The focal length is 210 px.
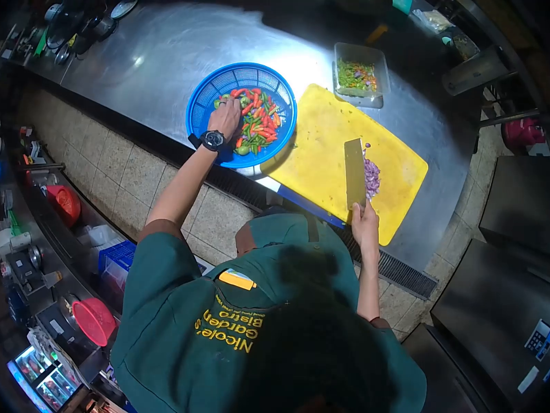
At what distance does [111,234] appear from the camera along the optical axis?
1.330m

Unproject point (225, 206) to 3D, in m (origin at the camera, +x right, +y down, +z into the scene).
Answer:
(-0.331, 0.000, 1.403)

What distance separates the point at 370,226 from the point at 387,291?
1.368 meters

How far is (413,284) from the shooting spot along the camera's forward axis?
1419mm

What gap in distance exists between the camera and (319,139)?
21.36 inches

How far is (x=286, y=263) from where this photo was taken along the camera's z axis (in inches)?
12.57

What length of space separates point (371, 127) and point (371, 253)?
1.143ft

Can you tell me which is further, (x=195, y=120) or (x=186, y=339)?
(x=195, y=120)

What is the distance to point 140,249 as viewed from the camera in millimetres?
245

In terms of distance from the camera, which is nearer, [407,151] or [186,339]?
[186,339]

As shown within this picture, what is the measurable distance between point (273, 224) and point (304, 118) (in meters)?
0.300

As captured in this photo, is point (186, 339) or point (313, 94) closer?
point (186, 339)

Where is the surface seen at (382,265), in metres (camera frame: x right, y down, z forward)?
(0.805, 0.441, 1.387)

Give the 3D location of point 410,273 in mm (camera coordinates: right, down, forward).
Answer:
(1106, 540, 1397)

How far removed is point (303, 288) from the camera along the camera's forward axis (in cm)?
27.6

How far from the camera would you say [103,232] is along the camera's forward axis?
4.118ft

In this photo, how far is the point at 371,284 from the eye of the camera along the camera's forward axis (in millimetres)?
417

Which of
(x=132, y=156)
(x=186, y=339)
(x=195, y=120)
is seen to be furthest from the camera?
(x=132, y=156)

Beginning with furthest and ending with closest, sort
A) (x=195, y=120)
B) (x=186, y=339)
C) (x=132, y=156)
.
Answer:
(x=132, y=156) → (x=195, y=120) → (x=186, y=339)

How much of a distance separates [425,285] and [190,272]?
6.307ft

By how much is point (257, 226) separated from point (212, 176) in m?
0.965

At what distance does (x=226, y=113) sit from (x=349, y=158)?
1.108 feet

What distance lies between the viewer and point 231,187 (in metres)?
1.361
